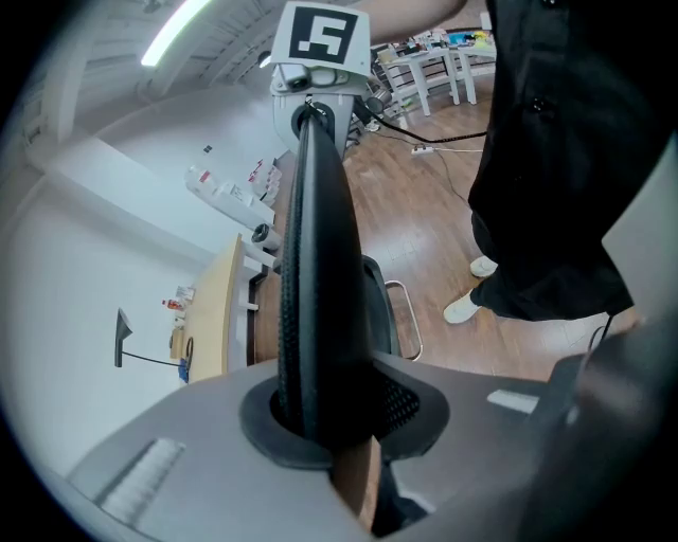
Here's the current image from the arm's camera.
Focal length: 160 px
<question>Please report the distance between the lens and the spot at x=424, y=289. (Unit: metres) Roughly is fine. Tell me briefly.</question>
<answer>0.9 m, roughly.</answer>
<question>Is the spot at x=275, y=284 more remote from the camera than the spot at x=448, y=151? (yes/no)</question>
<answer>yes</answer>
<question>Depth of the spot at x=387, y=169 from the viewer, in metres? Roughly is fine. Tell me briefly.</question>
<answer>Depth: 1.4 m.</answer>
